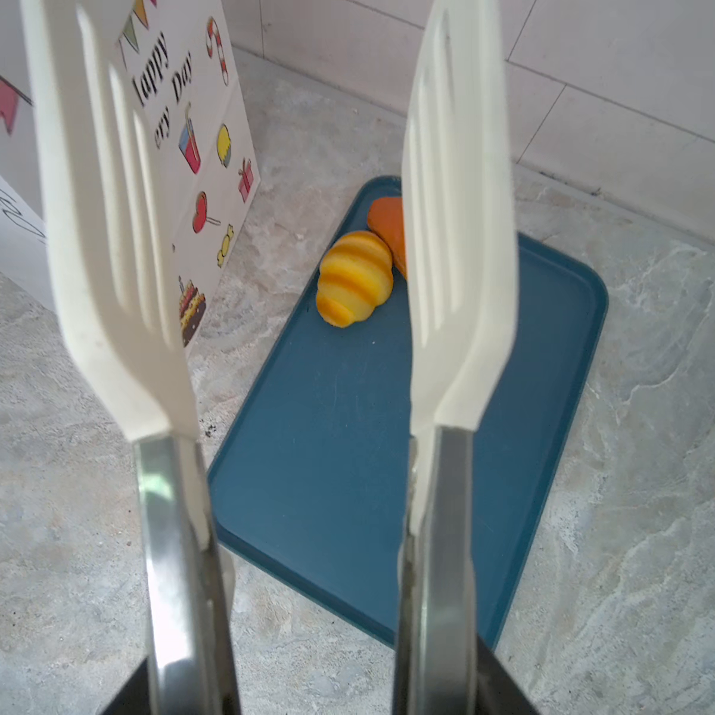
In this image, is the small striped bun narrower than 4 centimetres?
no
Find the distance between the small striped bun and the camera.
35.8 centimetres
